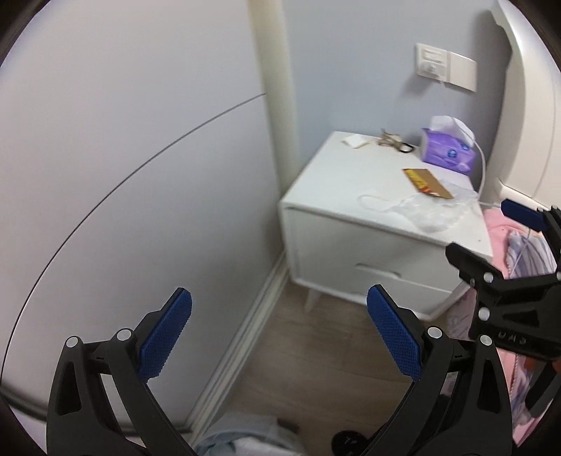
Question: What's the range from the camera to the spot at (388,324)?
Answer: 82 millimetres.

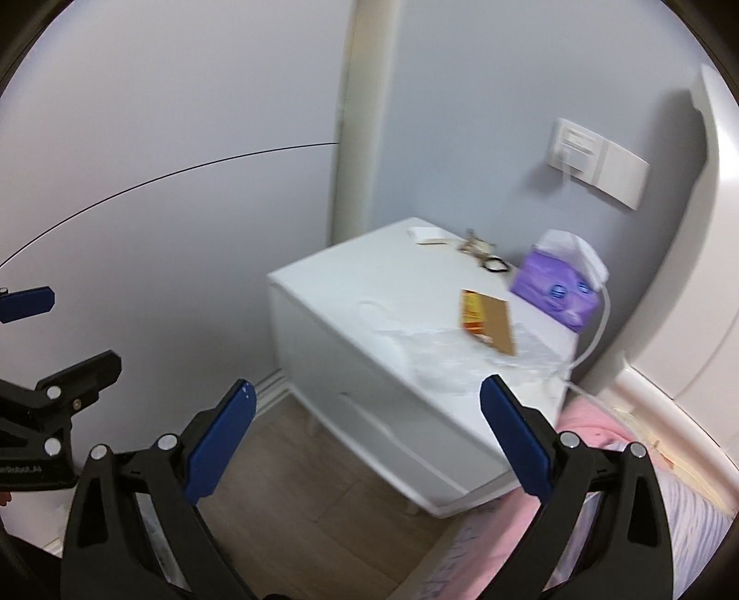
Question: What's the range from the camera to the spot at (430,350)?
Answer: 285 millimetres.

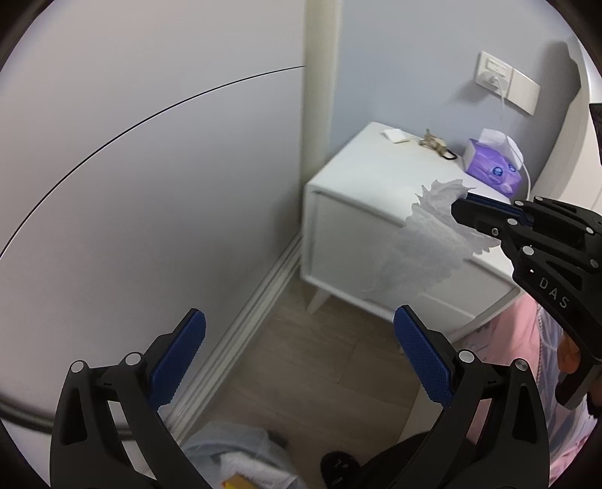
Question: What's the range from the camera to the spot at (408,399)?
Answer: 562 millimetres.

